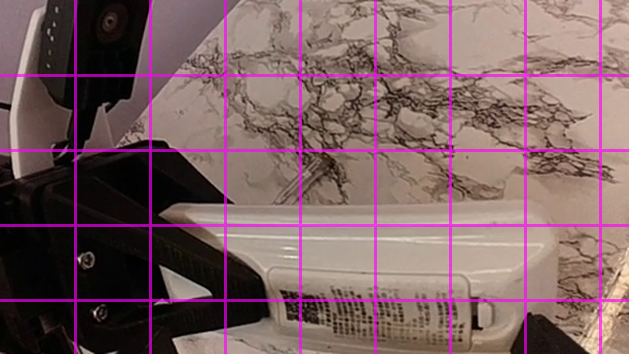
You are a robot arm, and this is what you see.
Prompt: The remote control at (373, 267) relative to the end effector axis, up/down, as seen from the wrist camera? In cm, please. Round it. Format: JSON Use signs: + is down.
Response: {"down_cm": -1}

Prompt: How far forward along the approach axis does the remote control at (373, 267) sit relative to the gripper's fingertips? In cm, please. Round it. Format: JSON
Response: {"answer_cm": 2}

